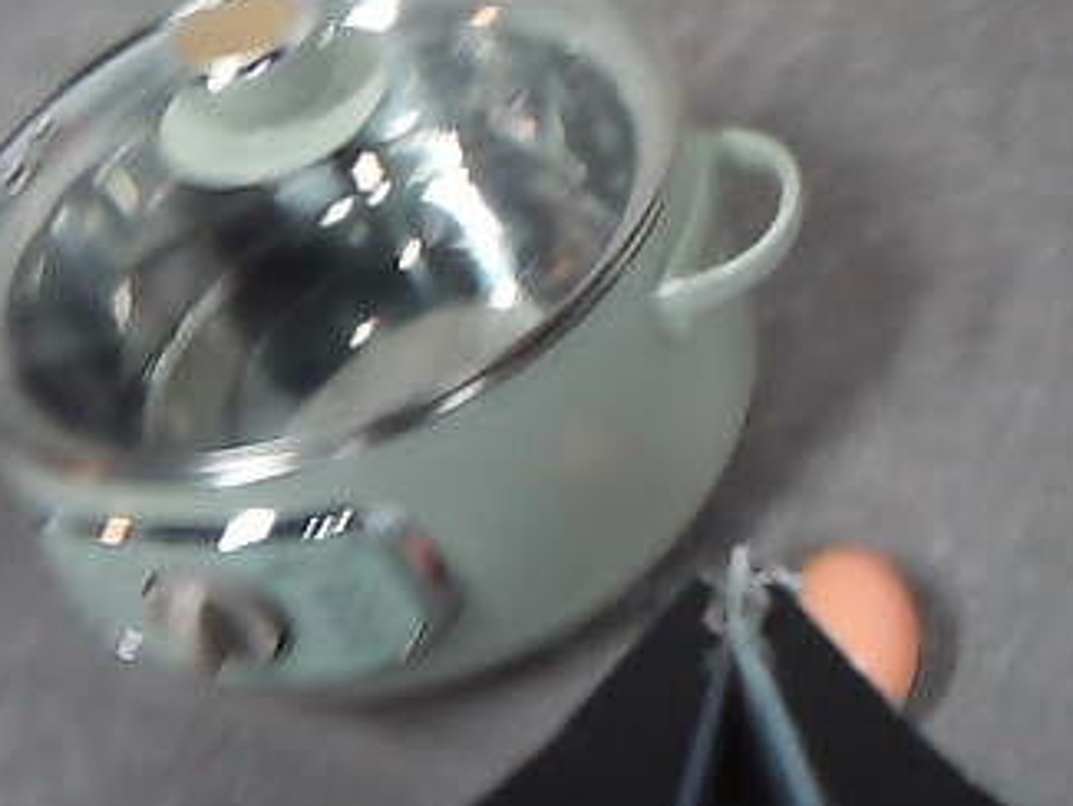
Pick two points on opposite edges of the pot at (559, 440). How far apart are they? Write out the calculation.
Physical size ~ 22.2 cm
Opposite edges: (35, 509), (715, 130)
Size in the image = sqrt((715 - 35)**2 + (509 - 130)**2) = 778 px
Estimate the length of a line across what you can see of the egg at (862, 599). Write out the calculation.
Physical size ~ 4.4 cm
Opposite edges: (818, 553), (920, 661)
Size in the image = sqrt((920 - 818)**2 + (661 - 553)**2) = 149 px
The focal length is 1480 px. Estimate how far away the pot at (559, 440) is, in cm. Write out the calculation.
Depth = focal length * physical size / size in the image = 1480 * 22.2 / 778 = 42.2 cm
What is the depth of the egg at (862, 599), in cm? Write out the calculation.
Depth = focal length * physical size / size in the image = 1480 * 4.4 / 149 = 43.7 cm
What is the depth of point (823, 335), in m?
0.564
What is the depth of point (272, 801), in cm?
47.3
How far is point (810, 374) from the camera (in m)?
0.553
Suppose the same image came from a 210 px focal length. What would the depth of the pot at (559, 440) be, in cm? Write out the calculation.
Depth = focal length * physical size / size in the image = 210 * 22.2 / 778 = 6.0 cm
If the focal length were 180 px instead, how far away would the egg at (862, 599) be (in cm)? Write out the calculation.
Depth = focal length * physical size / size in the image = 180 * 4.4 / 149 = 5.3 cm
